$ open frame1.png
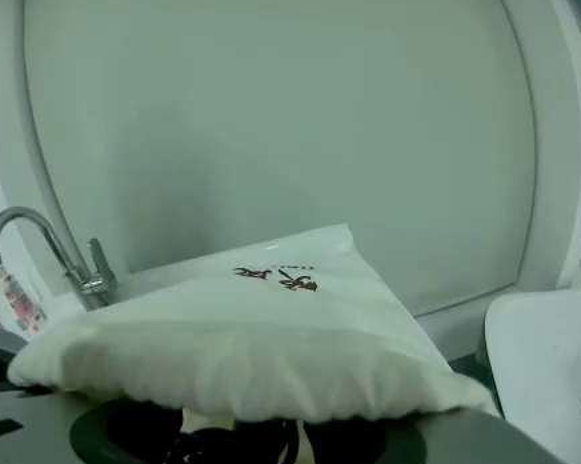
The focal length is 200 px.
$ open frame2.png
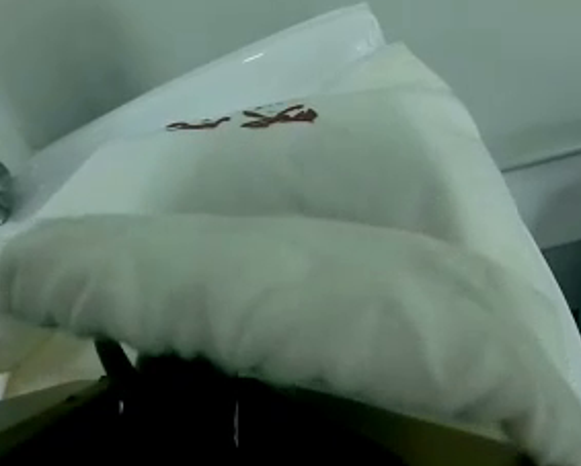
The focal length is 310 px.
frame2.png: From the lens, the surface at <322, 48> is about 10.1 inches away.
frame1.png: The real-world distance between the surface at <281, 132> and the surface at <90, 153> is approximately 19.6 inches.
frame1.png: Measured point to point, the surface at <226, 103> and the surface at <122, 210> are 14.6 inches apart.
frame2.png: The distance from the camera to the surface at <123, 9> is 12.0 inches.
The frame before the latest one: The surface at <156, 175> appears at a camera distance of 16.1 inches.
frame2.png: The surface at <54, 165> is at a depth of 12.1 inches.
